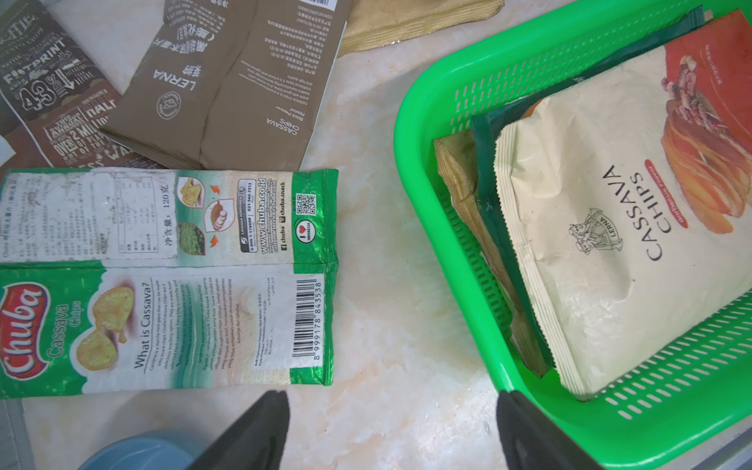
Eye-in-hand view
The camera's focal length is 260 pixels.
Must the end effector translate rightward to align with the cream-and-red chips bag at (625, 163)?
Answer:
Yes
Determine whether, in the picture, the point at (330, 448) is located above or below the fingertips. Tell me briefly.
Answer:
The point at (330, 448) appears below the fingertips in the picture.
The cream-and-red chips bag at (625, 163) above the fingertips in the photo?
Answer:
Yes.
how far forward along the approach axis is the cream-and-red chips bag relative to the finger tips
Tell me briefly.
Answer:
I'd say 12.7 cm.
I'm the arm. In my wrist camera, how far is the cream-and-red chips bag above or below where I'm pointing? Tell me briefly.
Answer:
Target offset 5.3 cm up.
